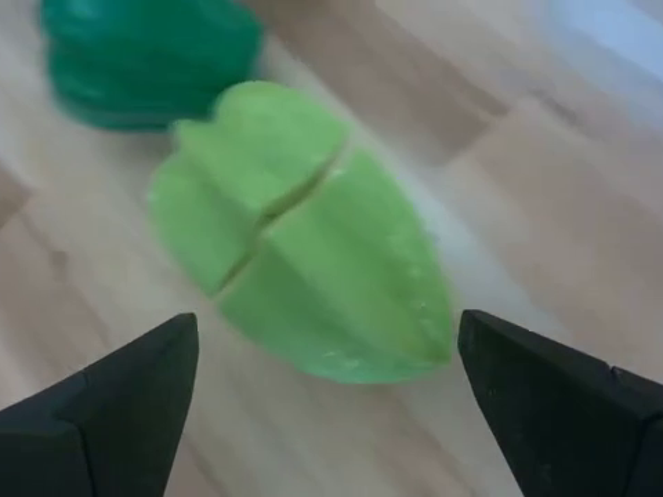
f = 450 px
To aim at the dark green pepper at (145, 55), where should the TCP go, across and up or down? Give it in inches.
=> left: 1.8, then up: 2.4
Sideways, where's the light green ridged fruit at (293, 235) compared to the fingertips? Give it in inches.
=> left: 0.4
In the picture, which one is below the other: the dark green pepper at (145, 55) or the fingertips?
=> the fingertips
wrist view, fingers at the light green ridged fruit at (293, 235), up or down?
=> up
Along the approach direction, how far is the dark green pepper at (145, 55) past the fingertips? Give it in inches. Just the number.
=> 1.0
